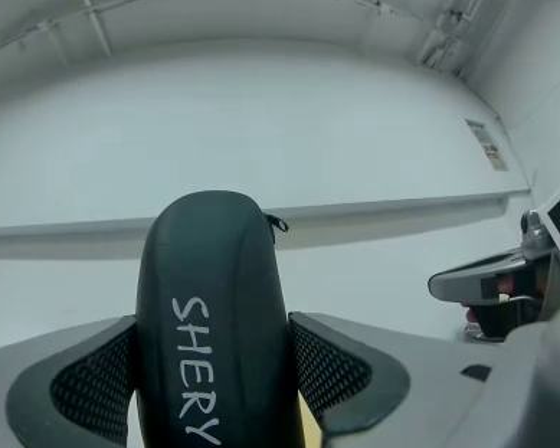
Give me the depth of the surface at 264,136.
112.0 cm.
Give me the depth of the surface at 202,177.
95.0 cm.
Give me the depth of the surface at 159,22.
113.2 cm.
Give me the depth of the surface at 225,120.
110.8 cm.
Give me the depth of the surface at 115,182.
83.8 cm.
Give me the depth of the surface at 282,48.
153.4 cm.
